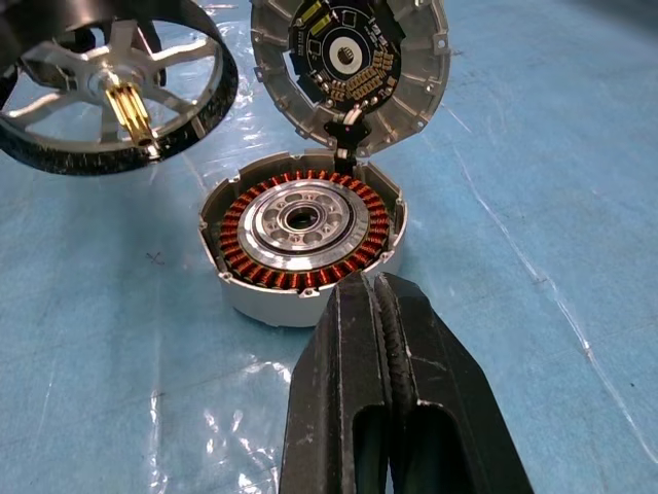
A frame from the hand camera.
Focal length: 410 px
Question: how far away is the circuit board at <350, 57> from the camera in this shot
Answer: 178 millimeters.

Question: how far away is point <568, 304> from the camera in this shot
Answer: 180 millimeters.

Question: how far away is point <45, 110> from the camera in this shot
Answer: 145 millimeters.

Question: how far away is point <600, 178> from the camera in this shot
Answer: 236 millimeters.

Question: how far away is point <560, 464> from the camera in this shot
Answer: 138 millimeters.

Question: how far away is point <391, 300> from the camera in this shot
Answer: 81 millimeters.

